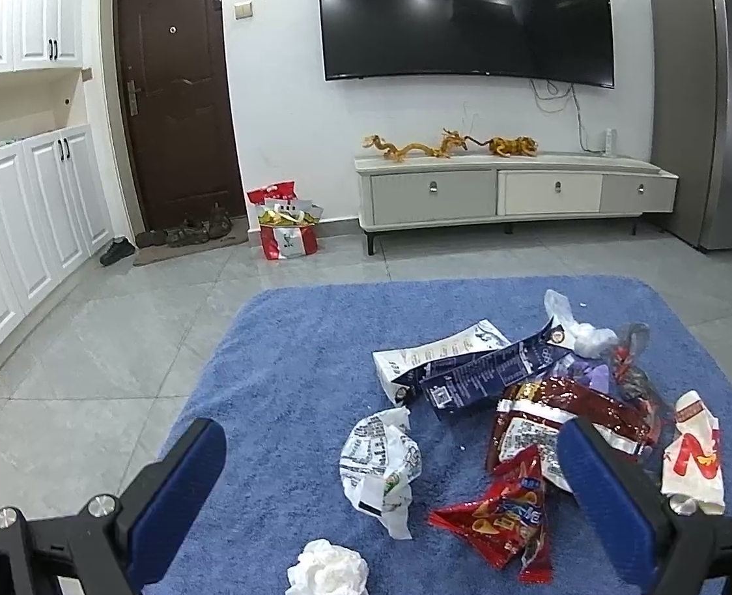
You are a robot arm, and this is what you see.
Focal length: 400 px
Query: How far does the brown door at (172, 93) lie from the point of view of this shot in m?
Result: 2.22m
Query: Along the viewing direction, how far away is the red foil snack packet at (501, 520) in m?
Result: 0.21m
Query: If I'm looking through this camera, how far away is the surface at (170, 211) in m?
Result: 2.60m
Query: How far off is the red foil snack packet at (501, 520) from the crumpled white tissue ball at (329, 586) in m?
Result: 0.11m
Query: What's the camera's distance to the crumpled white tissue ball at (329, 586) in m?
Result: 0.19m
